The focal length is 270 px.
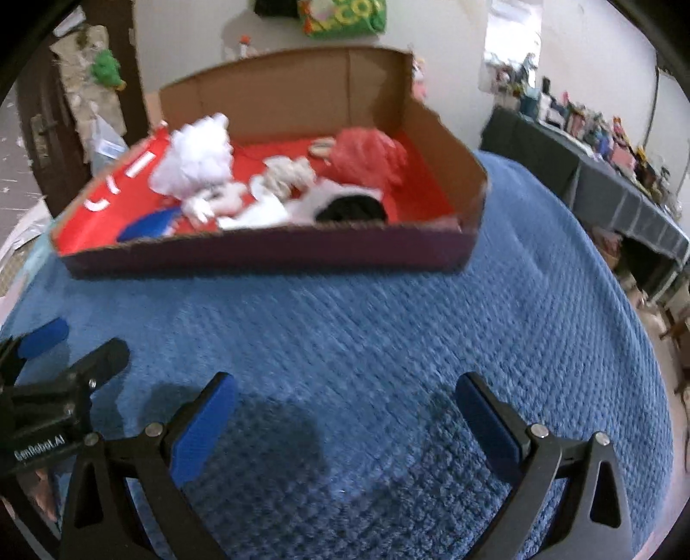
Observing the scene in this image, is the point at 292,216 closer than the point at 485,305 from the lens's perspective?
No

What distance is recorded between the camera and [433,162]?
0.610 feet

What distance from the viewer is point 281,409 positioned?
111mm

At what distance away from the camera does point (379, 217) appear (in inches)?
5.83

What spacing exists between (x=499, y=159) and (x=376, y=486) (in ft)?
1.46

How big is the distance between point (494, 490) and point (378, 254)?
0.445ft

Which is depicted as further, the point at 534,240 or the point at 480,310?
the point at 534,240

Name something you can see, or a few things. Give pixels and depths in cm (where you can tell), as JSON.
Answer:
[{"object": "beige knotted cloth", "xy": [289, 172], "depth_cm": 17.9}, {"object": "cluttered dark table", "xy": [604, 172]}, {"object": "red plastic bag", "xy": [367, 157], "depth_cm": 19.0}, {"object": "cardboard box", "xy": [268, 252], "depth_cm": 14.2}, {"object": "blue blanket", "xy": [388, 323], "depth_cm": 13.9}]

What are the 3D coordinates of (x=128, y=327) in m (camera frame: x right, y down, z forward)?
(-0.150, 0.020, 0.136)

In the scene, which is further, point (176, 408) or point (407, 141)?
point (407, 141)

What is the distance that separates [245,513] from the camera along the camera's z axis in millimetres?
79

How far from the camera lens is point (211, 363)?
4.91 inches

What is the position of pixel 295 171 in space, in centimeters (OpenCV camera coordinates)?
(-3.8, -9.7, 18.1)

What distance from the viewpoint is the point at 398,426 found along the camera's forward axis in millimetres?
105

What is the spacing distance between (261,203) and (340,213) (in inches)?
2.52

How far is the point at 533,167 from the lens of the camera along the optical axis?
66.0cm

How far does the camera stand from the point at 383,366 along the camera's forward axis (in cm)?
12.4

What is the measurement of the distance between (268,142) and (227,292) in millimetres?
274
